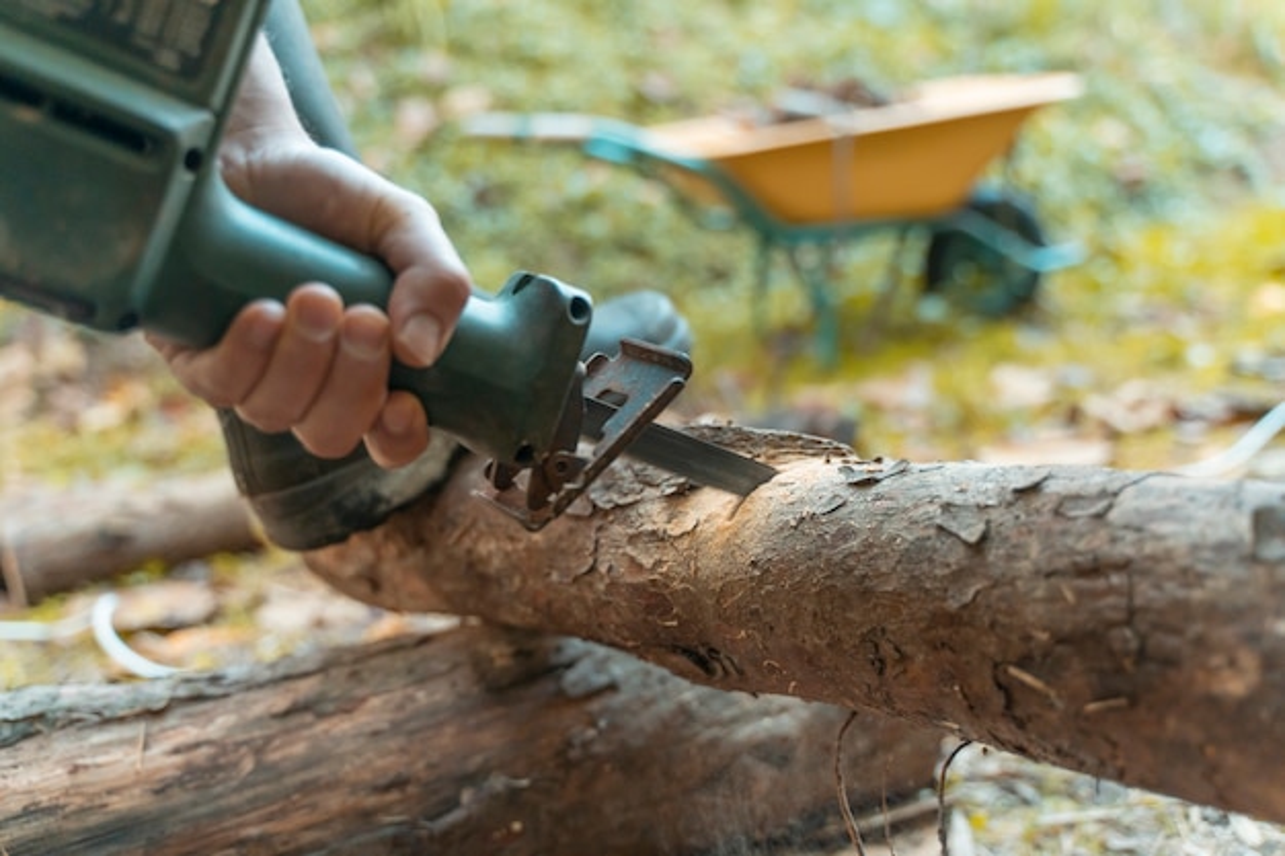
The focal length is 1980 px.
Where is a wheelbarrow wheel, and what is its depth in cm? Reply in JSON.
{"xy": [984, 259], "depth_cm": 463.4}
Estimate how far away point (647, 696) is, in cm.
232.1
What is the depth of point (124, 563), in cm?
328.3
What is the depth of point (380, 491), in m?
2.340
